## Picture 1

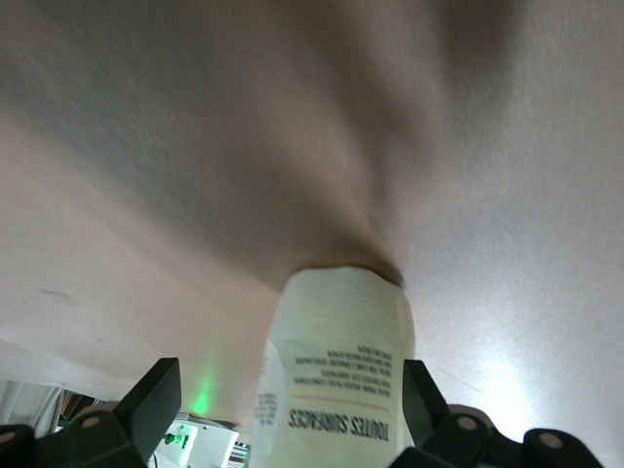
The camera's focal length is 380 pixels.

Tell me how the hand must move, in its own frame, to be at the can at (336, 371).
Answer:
0.019m to the right, 0.010m up, 0.011m back
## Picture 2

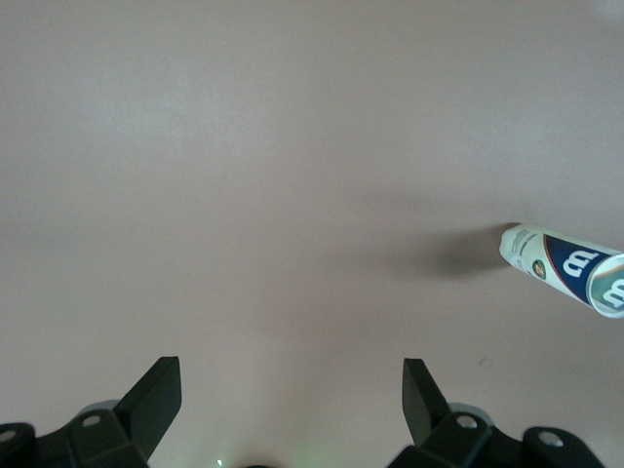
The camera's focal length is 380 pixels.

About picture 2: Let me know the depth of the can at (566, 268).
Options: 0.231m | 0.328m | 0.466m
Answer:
0.466m
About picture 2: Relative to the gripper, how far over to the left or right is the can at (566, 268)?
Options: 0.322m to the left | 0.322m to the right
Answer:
0.322m to the right
